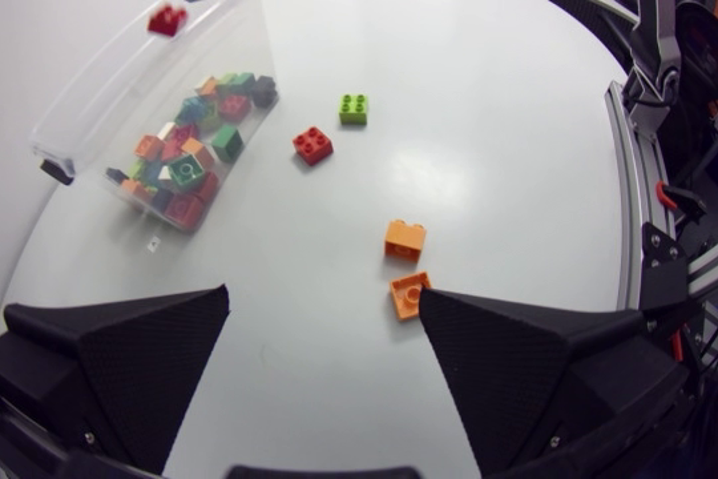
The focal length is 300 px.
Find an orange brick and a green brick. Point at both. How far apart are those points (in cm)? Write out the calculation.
Orange brick: pixel (404, 237), depth ≈ 23.7 cm
Green brick: pixel (226, 144), depth ≈ 31.9 cm
Offset in the image plane ≈ 19.9 cm
Depth offset = 31.9 − 23.7 = 8.2 cm
Total distance = √(offset in the image plane² + depth offset²) = √(19.9² + 8.2²) = 21.5 cm
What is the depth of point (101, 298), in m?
0.299
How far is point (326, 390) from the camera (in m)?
0.219
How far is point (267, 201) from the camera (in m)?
0.315
